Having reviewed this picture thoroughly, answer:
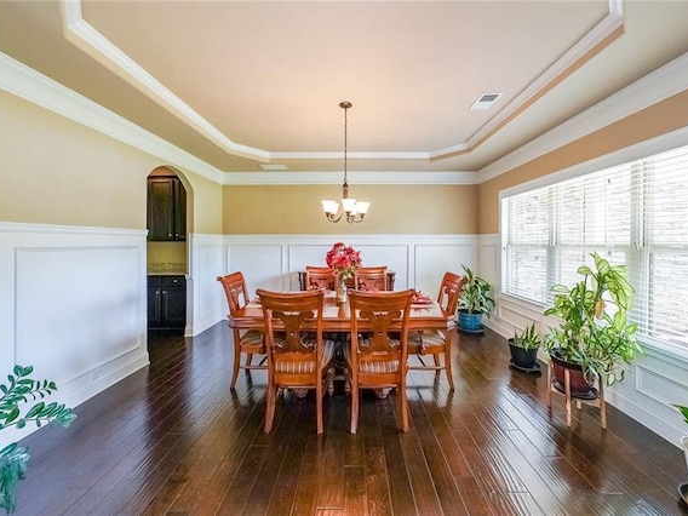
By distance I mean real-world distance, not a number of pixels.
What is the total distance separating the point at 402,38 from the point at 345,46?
38cm

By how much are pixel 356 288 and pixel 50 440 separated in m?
2.85

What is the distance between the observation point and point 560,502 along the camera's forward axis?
1.83 metres

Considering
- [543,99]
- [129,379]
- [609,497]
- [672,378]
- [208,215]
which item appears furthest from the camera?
[208,215]

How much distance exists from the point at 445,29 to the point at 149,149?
10.9 feet

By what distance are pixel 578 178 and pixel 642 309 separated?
1351mm

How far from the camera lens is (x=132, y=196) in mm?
3751

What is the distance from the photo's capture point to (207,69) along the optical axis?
8.88 feet

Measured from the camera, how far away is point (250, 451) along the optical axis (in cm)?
233

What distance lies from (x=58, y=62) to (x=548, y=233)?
462cm

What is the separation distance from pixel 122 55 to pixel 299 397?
9.69 ft

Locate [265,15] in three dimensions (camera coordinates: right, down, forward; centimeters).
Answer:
(-45, -142, 207)

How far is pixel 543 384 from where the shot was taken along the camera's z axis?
329 centimetres

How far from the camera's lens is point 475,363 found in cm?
386

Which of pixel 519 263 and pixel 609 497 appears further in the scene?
pixel 519 263

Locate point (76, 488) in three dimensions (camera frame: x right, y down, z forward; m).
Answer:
(-1.48, 1.28, 2.00)

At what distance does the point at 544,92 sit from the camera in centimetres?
279

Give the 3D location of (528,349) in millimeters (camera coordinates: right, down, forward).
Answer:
(1926, 950, 3573)

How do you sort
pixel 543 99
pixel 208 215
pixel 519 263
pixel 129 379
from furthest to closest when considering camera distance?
pixel 208 215 > pixel 519 263 > pixel 129 379 > pixel 543 99

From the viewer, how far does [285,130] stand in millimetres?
4089

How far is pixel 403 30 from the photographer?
2.19 m

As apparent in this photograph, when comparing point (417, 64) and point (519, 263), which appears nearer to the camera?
point (417, 64)

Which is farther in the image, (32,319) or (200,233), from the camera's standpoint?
(200,233)
